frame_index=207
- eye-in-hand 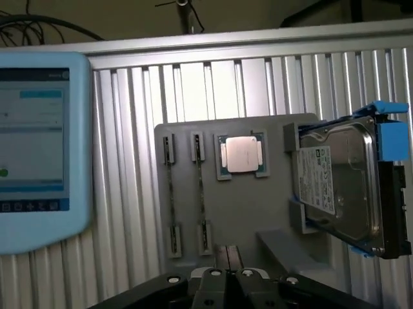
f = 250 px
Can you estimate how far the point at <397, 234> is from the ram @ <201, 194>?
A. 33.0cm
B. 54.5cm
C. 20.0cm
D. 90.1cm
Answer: C.
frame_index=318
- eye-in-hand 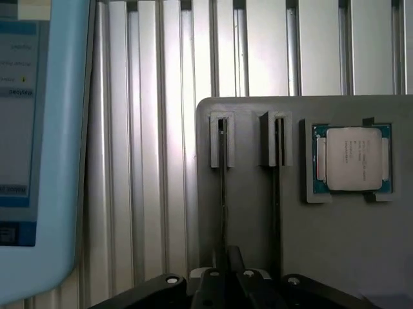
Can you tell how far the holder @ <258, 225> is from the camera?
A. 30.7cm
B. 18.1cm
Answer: B.
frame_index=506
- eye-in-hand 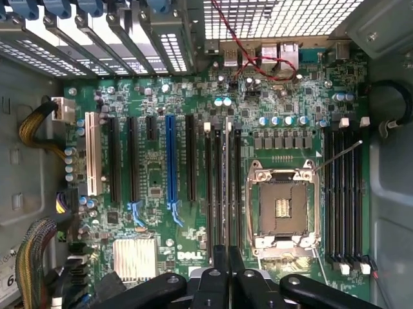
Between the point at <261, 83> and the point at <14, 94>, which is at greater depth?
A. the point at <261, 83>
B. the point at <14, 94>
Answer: A.
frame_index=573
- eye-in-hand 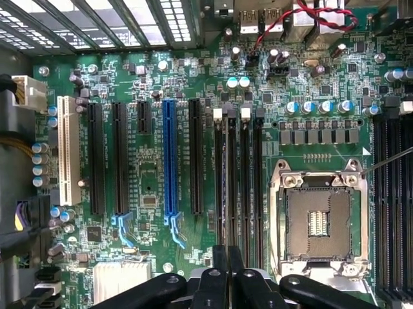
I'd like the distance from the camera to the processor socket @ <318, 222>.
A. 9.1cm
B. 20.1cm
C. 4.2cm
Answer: B.
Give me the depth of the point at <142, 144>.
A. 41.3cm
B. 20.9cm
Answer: B.
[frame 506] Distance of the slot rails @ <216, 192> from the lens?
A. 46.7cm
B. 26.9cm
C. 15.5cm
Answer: B.
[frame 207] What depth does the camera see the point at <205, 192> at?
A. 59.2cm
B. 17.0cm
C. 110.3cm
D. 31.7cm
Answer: D.
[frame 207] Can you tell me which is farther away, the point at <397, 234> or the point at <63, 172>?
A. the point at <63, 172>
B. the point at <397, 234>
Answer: A.
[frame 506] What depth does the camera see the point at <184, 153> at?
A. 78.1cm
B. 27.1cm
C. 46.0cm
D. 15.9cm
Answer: B.
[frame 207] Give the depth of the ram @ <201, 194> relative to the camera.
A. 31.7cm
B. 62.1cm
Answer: A.
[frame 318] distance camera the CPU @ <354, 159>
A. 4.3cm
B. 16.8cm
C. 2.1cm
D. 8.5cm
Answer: B.
